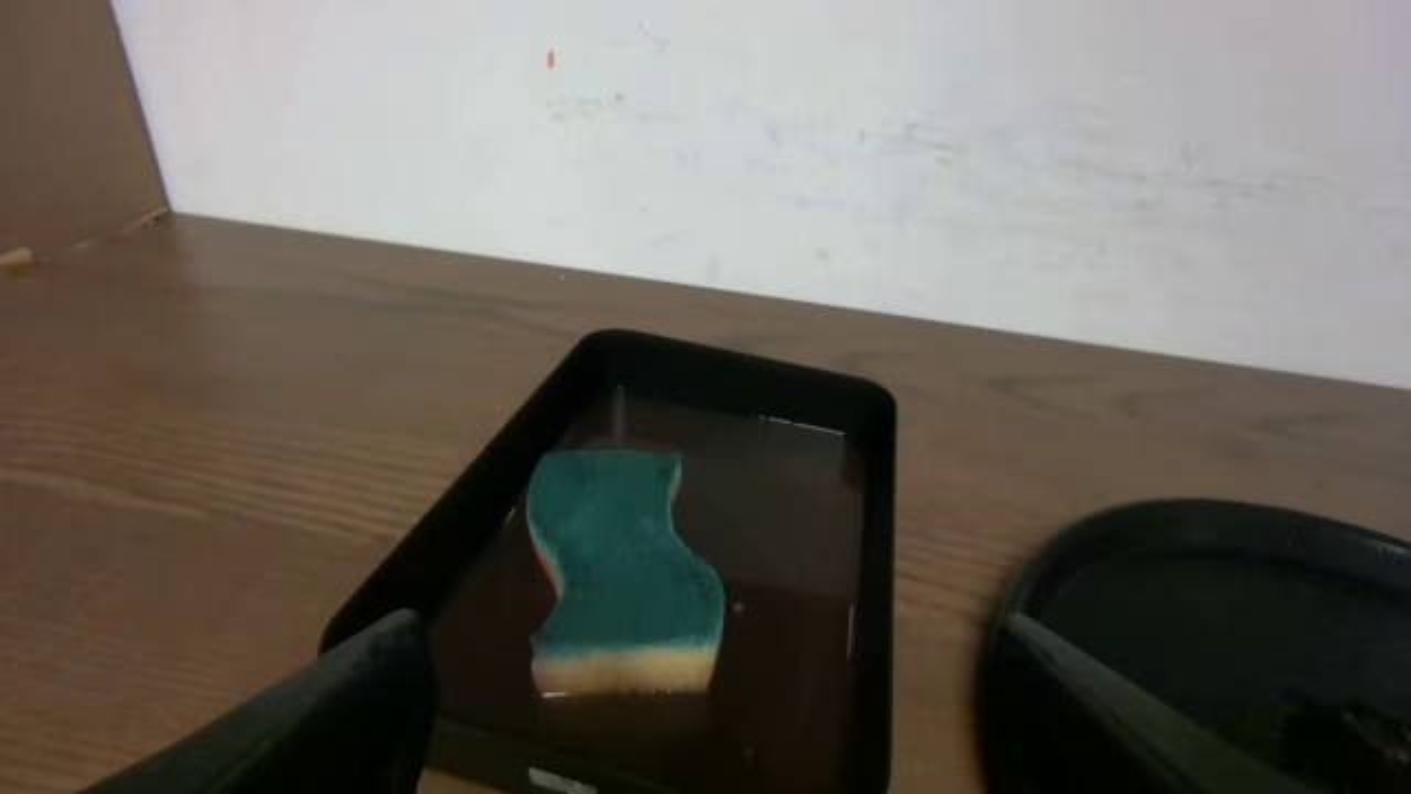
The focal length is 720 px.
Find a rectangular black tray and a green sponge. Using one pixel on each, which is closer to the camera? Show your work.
Rectangular black tray: pixel (781, 428), depth: about 43.9 cm
Green sponge: pixel (629, 636), depth: about 25.9 cm
Depths: 25.9 < 43.9
Closer to the camera: green sponge
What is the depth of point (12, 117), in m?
0.501
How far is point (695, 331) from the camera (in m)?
0.540
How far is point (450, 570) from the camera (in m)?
0.306
